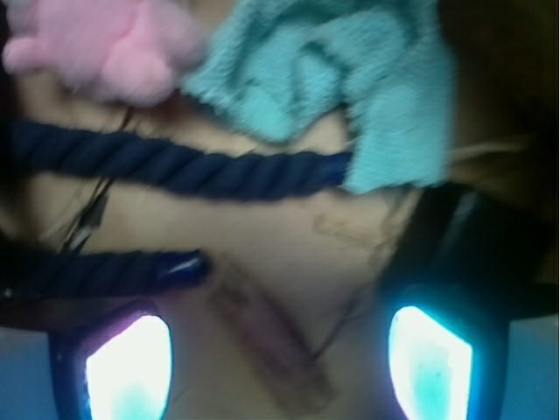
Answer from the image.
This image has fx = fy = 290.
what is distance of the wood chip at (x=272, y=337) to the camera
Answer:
4.5 in
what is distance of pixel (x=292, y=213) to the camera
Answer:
4.3 in
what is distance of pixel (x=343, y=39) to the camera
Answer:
3.3 in
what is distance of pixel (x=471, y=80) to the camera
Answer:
3.7 in
